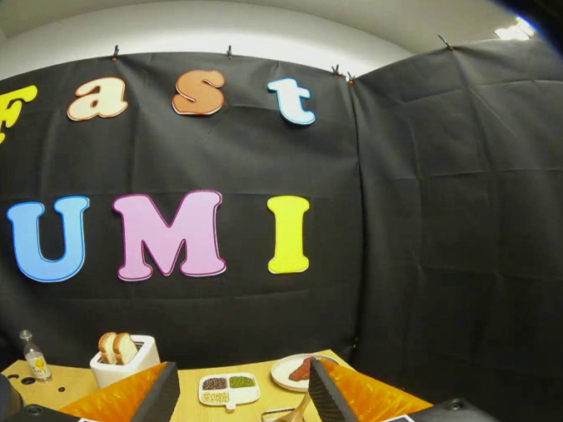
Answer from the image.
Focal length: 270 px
> Give the depth of the spot at (301, 238) relative to the camera. Measure in millimetres. Return JSON.
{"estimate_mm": 1014}
> Depth estimate for the spot at (81, 224), please. Measure in millimetres. Return JSON.
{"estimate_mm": 681}
> Next: the spot at (381, 267) or the spot at (236, 255), which is closer to the camera? Return JSON.
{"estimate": "spot at (236, 255)"}
> Which one is more in the foreground, the spot at (403, 194) or the spot at (209, 211)? Return JSON.
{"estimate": "spot at (209, 211)"}
> How far does the spot at (81, 224) sit from the spot at (403, 194) in millimetres? Return JSON.
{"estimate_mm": 1247}
> Roughly how far is the spot at (209, 211) from the spot at (396, 93) in the actual scene in millimetres? Return JSON.
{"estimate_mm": 1197}
